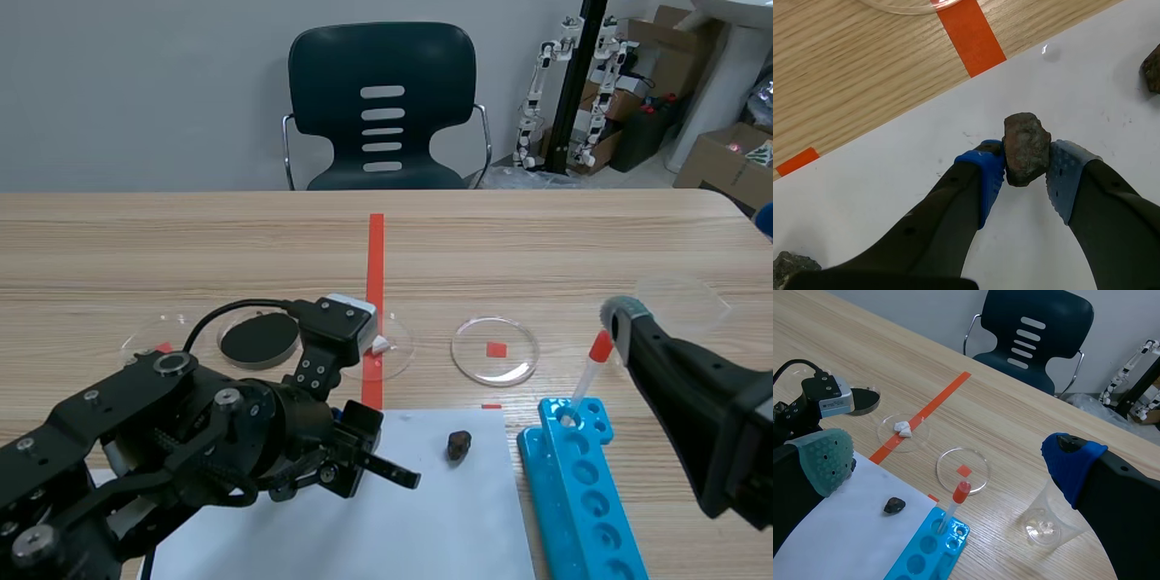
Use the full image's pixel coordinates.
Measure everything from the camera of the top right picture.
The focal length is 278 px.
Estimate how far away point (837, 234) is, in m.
0.131
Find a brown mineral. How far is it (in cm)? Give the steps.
Position in the image: (1027, 148)
Edge pixels: (1027, 113), (1027, 186)
Apparent span = 186 − 113 = 73 px
Physical span ≈ 3.4 cm
Distance from the camera = focal length × physical span / apparent span = 278 × 3.4 / 73 = 12.9 cm
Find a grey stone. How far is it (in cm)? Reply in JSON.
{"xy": [785, 271], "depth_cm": 12.0}
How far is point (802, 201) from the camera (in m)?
0.128
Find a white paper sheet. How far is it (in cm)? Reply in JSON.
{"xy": [1098, 95], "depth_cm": 13.9}
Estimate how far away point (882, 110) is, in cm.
12.9
